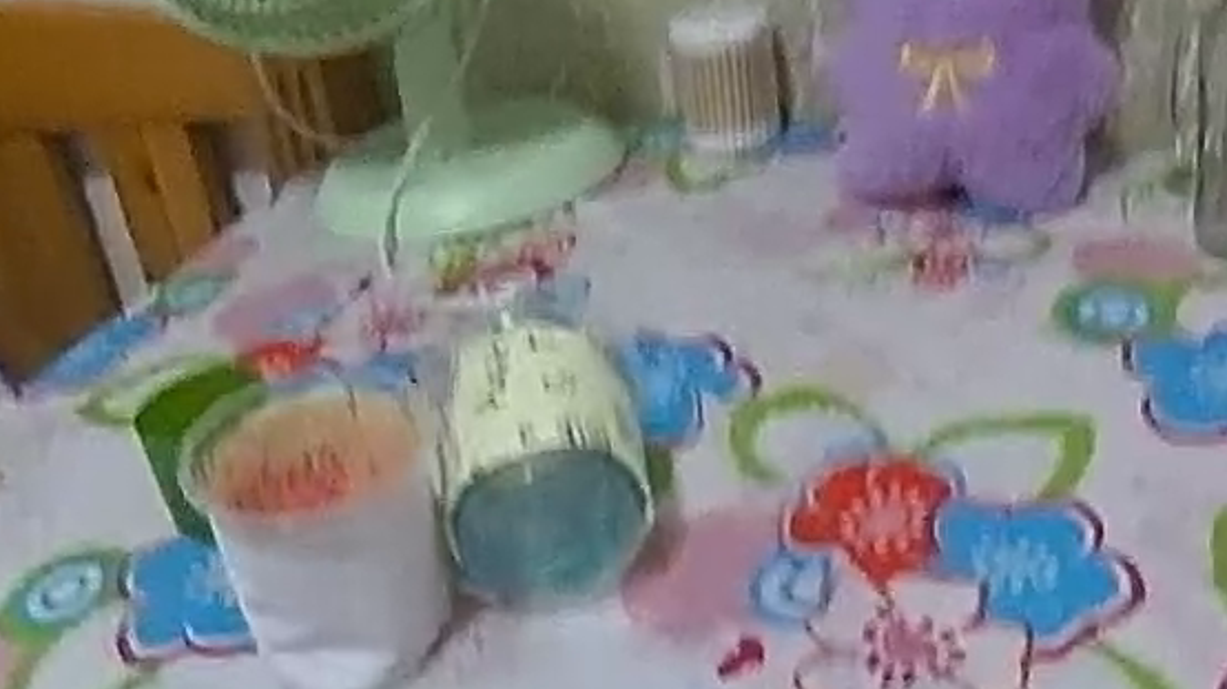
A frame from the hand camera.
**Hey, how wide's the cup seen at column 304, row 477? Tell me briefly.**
Just about 7 centimetres.

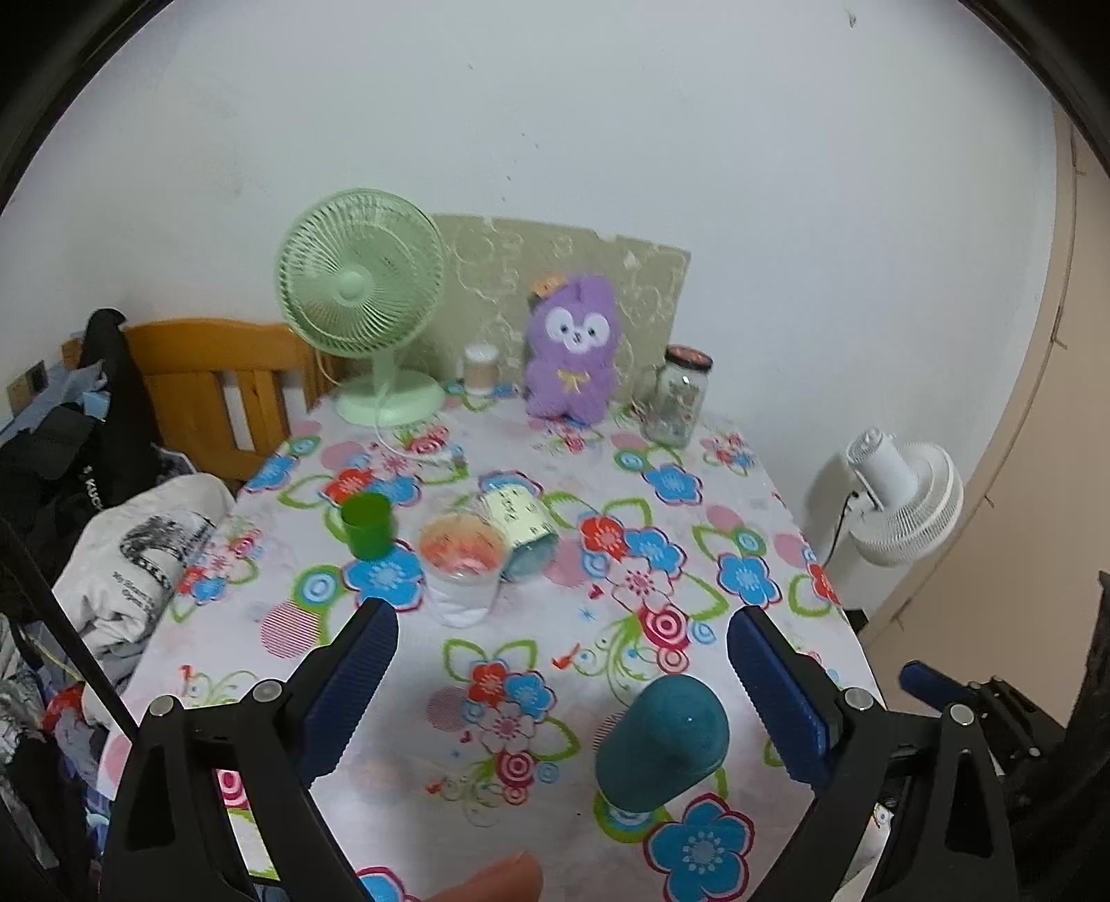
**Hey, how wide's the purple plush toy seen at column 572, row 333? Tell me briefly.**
Just about 12 centimetres.

